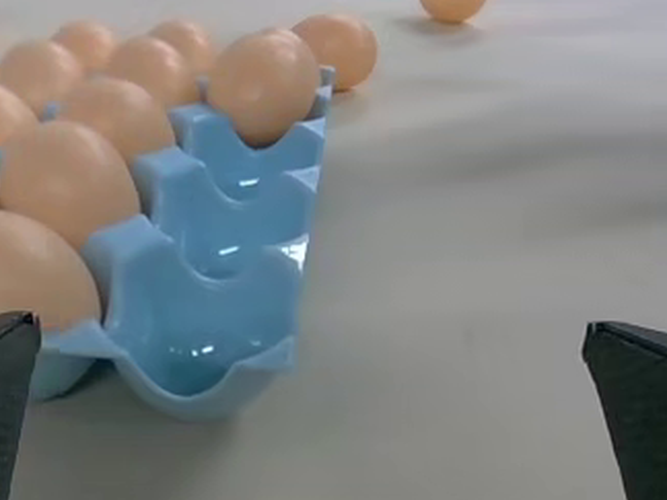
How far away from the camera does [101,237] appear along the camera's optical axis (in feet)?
0.70

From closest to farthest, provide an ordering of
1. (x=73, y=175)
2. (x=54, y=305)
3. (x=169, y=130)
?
(x=54, y=305)
(x=73, y=175)
(x=169, y=130)

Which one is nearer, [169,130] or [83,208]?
[83,208]

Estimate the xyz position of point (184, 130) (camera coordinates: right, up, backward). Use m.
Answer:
(-0.053, 0.042, -0.284)

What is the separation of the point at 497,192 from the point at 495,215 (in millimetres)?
20

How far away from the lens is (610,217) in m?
0.32

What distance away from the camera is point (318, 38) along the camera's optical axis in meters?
0.42

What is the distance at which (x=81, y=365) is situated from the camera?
19.3cm

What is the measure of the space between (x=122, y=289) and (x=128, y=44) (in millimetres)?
156

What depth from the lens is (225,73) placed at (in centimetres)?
32.7

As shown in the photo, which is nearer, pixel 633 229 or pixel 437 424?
pixel 437 424

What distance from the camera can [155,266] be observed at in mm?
209

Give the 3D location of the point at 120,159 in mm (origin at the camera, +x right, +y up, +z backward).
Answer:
(-64, 27, -238)

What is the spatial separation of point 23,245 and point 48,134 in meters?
0.05

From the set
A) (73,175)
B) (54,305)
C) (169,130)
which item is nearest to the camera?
(54,305)

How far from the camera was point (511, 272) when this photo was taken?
0.914ft

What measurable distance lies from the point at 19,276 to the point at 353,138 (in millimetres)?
226

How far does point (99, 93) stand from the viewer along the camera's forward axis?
26.7 cm

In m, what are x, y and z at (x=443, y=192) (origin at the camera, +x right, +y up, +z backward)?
(0.044, 0.023, -0.337)

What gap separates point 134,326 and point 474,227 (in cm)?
15.1

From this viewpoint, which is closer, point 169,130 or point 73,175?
point 73,175

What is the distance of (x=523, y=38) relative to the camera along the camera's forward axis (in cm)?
56.6

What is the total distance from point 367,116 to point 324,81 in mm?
54
